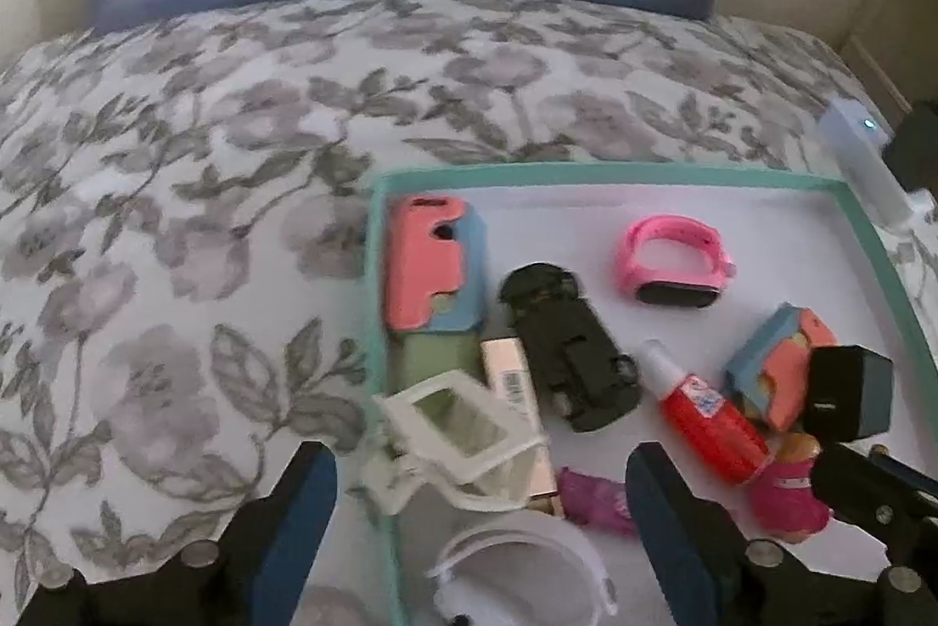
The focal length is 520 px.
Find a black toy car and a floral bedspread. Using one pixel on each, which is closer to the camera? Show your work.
Black toy car: at (590, 382), depth ~ 19.6 cm
Floral bedspread: at (81, 297), depth ~ 22.8 cm
Depths: 19.6 < 22.8
Closer: black toy car
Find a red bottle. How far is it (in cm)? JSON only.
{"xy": [717, 431], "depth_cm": 19.8}
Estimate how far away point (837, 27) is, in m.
0.463
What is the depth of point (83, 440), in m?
0.192
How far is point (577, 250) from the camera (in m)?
0.258
